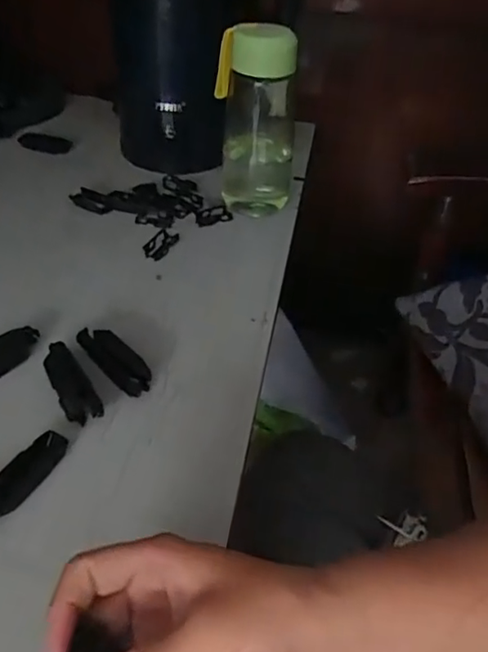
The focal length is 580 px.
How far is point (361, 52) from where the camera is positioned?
2.675 feet

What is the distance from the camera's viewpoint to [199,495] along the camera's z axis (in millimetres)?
410

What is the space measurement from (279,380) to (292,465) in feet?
1.820

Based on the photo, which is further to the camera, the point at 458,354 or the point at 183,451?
the point at 458,354

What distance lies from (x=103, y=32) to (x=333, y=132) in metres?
0.442

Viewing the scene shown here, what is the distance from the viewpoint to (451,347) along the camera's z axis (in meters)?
0.755

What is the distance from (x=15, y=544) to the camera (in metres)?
0.368

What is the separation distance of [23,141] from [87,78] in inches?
6.00

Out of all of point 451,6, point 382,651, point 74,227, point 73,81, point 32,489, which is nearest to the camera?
point 382,651

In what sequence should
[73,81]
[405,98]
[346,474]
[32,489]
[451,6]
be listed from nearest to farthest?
[32,489] < [346,474] < [451,6] < [73,81] < [405,98]

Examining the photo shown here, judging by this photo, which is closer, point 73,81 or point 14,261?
point 14,261

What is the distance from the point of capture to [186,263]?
569 mm

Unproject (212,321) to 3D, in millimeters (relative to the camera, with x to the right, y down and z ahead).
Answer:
(-28, -4, 509)

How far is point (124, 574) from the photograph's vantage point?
27.1cm

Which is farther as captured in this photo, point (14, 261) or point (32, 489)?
point (14, 261)

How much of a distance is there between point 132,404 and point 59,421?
0.052 m

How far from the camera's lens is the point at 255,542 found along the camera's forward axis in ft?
1.575

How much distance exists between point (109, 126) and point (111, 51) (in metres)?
0.105

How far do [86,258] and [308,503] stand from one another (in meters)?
0.311

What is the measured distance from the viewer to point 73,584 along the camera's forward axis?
0.265m

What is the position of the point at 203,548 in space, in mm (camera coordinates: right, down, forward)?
(-19, 104, 282)

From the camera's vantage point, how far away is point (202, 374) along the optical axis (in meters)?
0.460

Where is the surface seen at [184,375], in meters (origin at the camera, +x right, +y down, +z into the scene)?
(-0.047, 0.038, 0.459)
